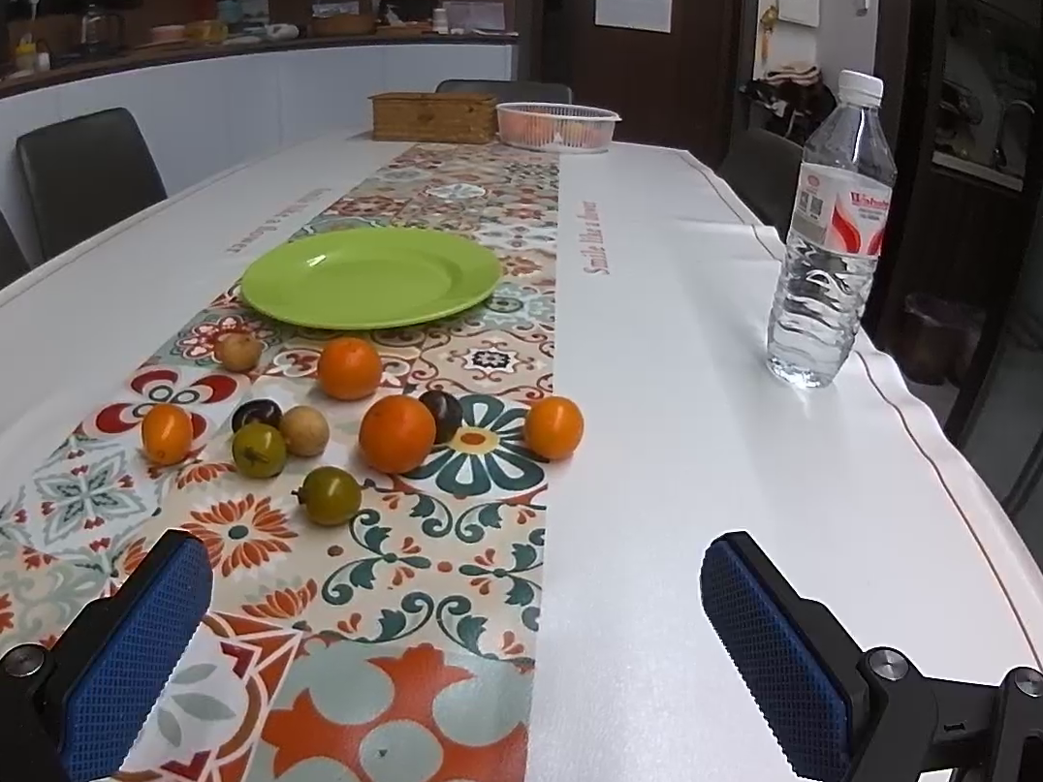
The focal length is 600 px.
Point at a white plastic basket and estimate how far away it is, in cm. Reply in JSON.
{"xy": [547, 128], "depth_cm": 112.5}
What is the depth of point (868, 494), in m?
0.280
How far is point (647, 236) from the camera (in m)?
0.661
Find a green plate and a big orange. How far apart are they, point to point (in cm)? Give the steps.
Green plate: at (369, 277), depth: about 52.0 cm
Big orange: at (396, 434), depth: about 28.8 cm
Offset in the image plane: about 11.7 cm
Depth offset = 52.0 - 28.8 = 23.2 cm
Straight-line distance = sqrt(offset in the image plane^2 + depth offset^2) = sqrt(11.7^2 + 23.2^2) = 26.0 cm
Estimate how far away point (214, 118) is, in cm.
166.8
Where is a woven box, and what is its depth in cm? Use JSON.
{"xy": [401, 115], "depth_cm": 118.1}
